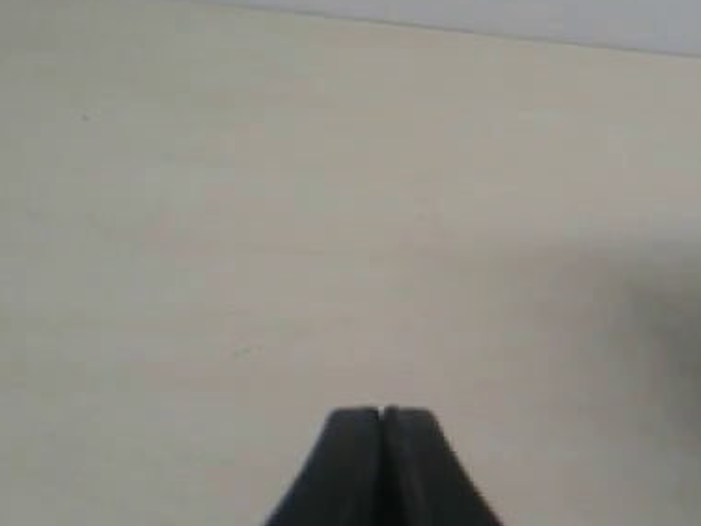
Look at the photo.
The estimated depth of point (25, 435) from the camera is 33 cm.
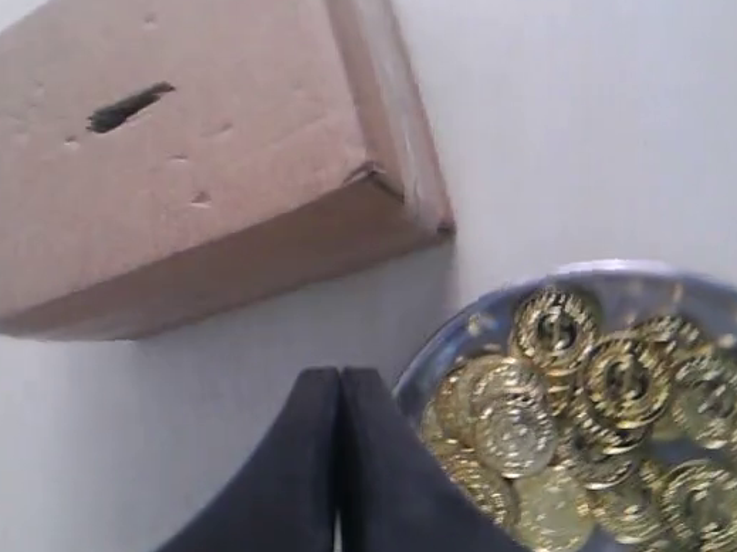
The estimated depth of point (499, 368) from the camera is 30 cm.
